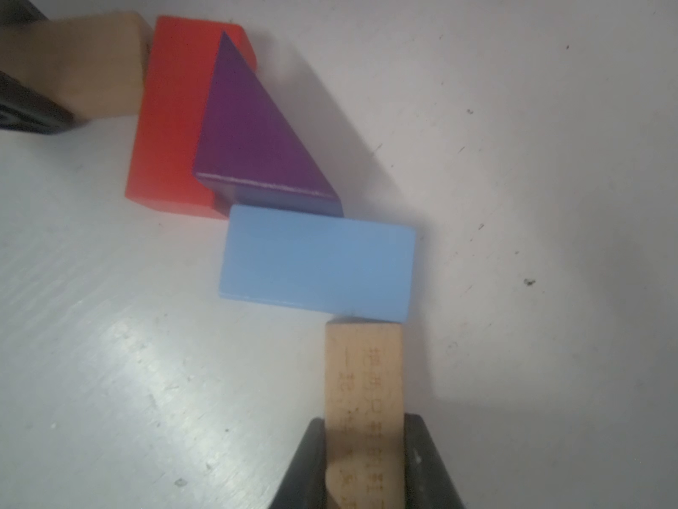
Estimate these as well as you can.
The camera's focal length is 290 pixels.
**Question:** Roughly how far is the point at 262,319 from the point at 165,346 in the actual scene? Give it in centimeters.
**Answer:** Close to 3.4 cm.

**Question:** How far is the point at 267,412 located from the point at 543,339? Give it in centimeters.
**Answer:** It comes to 9.8 cm.

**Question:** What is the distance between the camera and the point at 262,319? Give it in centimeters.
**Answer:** Its depth is about 9.9 cm.

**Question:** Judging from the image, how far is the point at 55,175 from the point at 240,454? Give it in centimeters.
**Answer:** roughly 11.3 cm

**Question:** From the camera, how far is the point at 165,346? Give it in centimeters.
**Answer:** The camera is 9.6 cm from the point at 165,346.

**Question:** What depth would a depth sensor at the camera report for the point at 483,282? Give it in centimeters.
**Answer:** Looks like 10.3 cm.

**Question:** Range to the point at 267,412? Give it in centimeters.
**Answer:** Roughly 9.5 cm.

